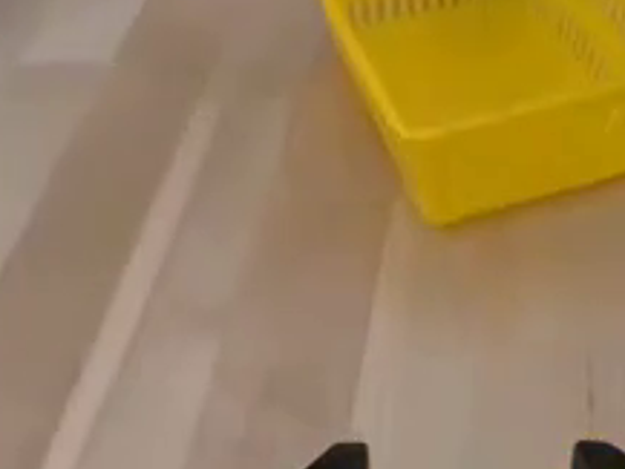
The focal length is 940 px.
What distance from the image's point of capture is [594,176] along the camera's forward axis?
345 mm

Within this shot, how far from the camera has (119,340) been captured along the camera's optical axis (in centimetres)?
32.7

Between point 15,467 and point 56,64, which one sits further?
point 56,64

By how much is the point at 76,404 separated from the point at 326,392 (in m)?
0.083

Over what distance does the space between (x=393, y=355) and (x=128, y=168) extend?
149 millimetres

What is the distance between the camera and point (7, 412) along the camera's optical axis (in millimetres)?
310

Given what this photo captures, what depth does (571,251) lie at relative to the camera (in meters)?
0.332

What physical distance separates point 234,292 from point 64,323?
6.1 cm

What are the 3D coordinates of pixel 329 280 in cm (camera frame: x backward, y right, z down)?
(-33.7, 0.7, 1.7)

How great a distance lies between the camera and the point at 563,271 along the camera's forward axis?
0.326 metres

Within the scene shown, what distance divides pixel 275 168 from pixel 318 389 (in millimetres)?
113

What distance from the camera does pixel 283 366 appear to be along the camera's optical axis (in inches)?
12.21

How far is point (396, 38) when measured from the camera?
1.414 feet

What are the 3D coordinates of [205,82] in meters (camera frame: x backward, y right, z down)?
(-0.430, -0.047, -0.067)

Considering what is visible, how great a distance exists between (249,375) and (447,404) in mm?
66

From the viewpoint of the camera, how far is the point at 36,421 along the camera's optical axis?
305 millimetres

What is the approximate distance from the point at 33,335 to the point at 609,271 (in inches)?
8.03

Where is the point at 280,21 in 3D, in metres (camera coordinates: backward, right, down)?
(-0.457, -0.014, -0.100)

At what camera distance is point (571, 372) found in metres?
0.295
